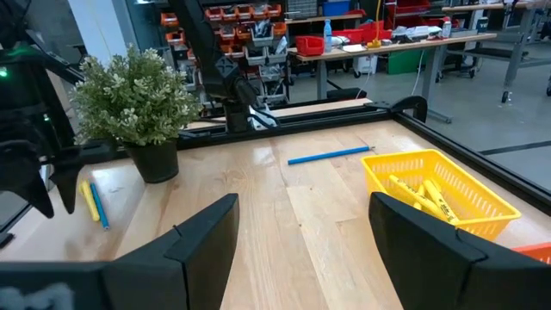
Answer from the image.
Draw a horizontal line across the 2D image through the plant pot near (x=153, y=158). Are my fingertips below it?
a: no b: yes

b: yes

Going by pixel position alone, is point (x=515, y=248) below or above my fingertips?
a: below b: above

a: below

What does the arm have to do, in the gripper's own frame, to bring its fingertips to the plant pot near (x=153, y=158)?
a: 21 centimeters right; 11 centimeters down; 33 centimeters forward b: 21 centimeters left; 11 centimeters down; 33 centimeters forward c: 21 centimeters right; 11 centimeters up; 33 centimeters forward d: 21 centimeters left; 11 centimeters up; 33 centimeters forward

b: 21 centimeters left; 11 centimeters down; 33 centimeters forward

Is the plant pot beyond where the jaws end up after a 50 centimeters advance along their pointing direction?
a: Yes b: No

b: No

